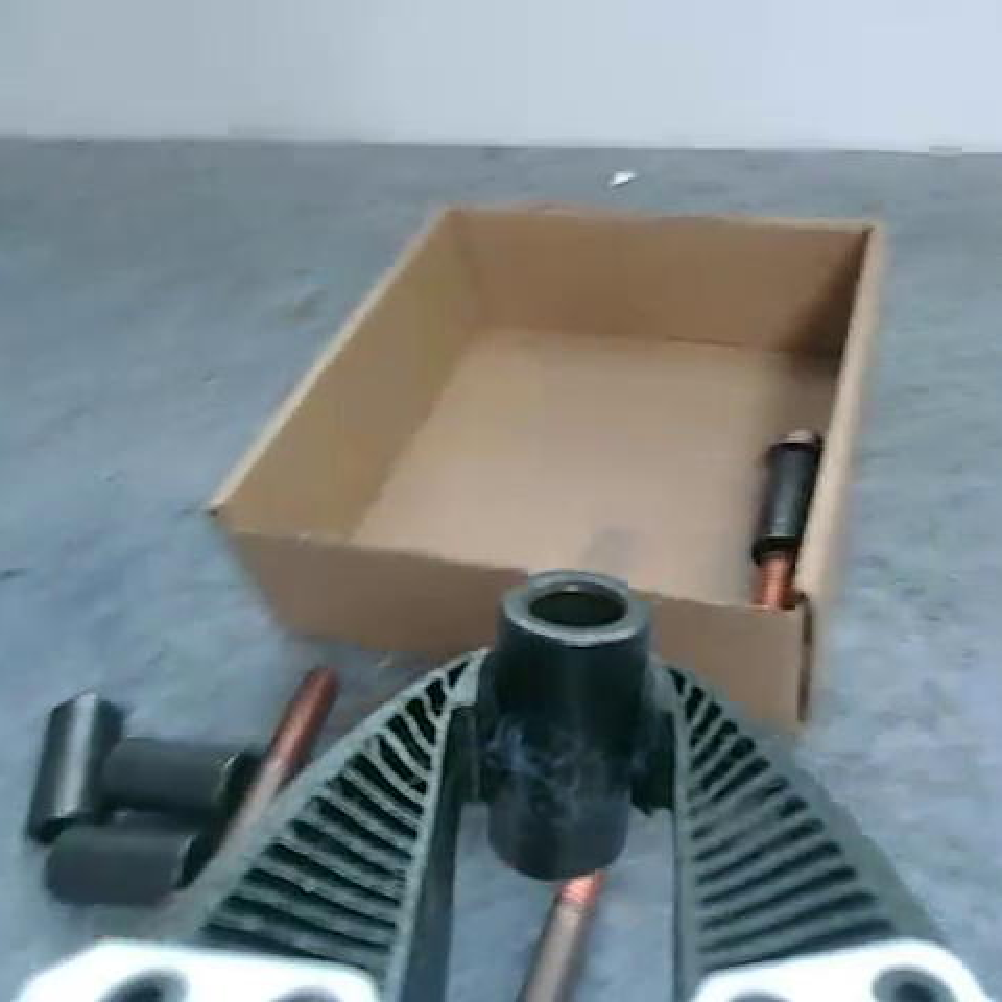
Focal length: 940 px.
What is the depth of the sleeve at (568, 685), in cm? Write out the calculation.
Physical size ≈ 3.8 cm
Opposite edges: (568, 570), (568, 877)
Size in the image = 877 - 570 = 307 px
Distance = focal length · physical size / size in the image = 940 · 3.8 / 307 = 11.6 cm
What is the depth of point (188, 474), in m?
0.33
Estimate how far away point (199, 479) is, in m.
0.33
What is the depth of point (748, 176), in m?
0.43
